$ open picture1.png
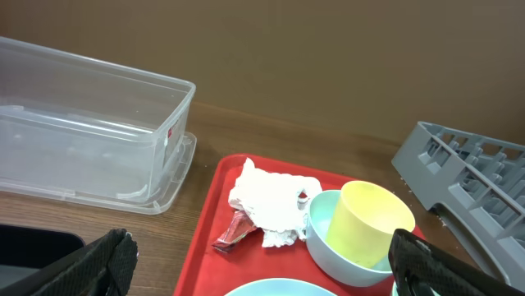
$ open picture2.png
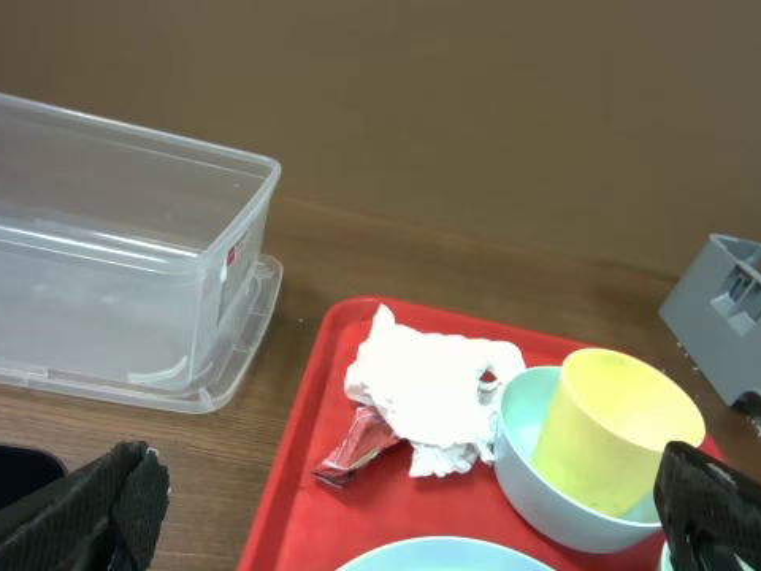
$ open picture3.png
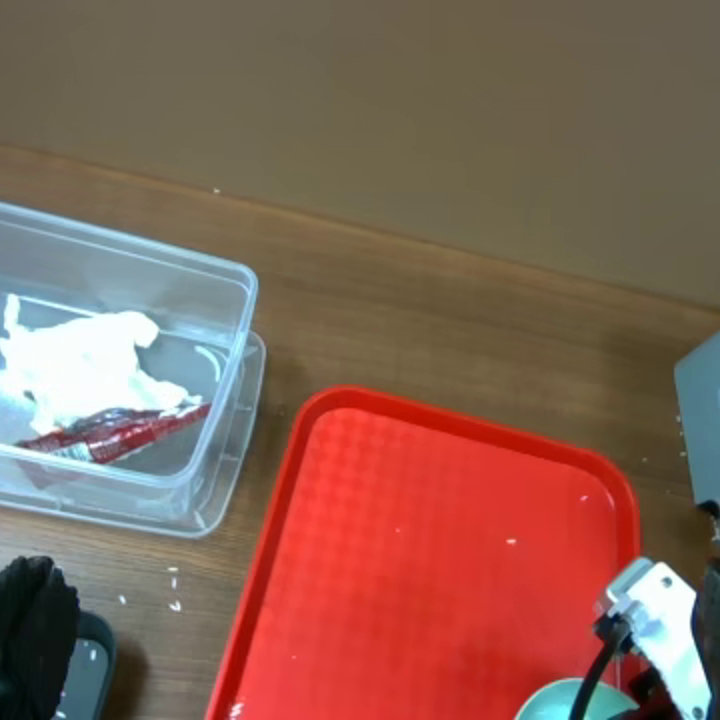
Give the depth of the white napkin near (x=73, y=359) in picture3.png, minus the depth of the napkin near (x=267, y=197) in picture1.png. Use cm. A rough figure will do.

14

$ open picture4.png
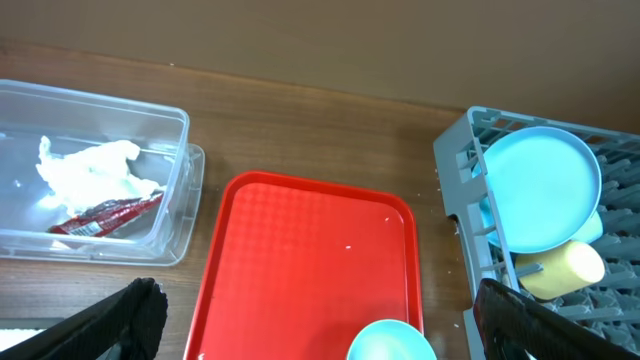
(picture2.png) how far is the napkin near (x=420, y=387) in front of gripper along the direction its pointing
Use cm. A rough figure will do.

19

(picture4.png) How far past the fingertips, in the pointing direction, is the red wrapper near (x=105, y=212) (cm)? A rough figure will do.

25

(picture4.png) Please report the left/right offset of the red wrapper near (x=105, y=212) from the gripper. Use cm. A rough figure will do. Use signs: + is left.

26

